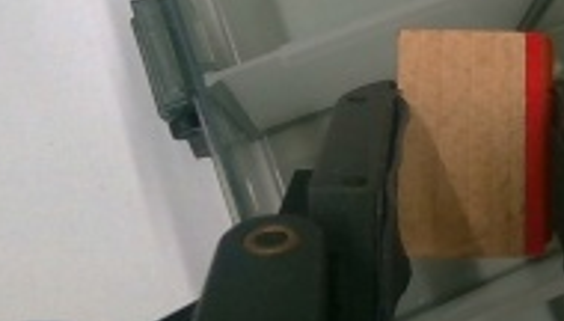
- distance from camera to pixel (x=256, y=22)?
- 14.8 cm
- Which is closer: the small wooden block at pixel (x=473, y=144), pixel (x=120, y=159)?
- The small wooden block at pixel (x=473, y=144)
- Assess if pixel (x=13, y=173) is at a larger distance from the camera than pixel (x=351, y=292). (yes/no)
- Yes
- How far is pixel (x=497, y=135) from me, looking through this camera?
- 8.1 cm
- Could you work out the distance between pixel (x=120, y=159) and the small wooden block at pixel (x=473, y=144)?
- 8.7 cm
